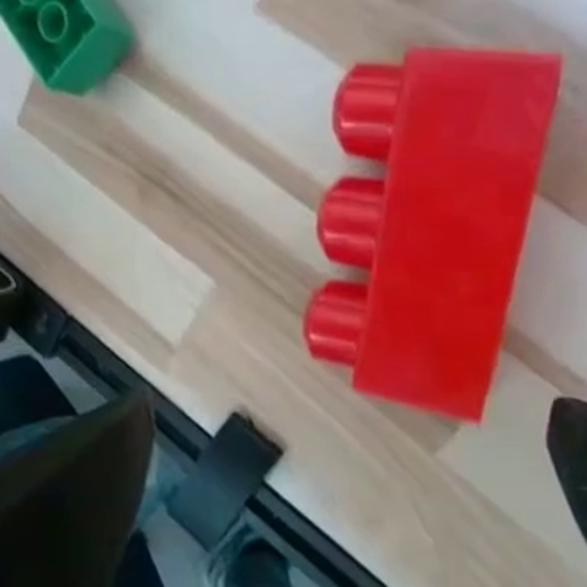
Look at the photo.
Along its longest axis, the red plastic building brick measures 0.093 meters.
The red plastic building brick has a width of 0.056 meters.
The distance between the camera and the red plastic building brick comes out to 0.146 meters.
